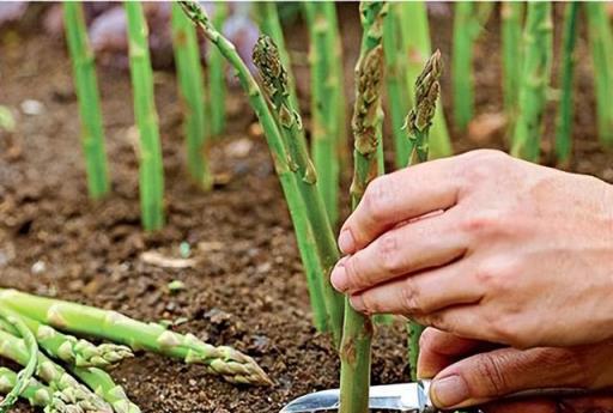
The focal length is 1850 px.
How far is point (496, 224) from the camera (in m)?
0.694
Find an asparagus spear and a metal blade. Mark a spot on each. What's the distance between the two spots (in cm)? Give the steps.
Asparagus spear: at (422, 153), depth ≈ 76.7 cm
Metal blade: at (376, 399), depth ≈ 82.0 cm
Offset in the image plane ≈ 10.9 cm
Depth offset = 82.0 - 76.7 = 5.3 cm
Total distance = sqrt(offset in the image plane^2 + depth offset^2) = sqrt(10.9^2 + 5.3^2) = 12.1 cm
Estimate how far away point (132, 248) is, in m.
1.055
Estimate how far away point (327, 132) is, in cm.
103.5
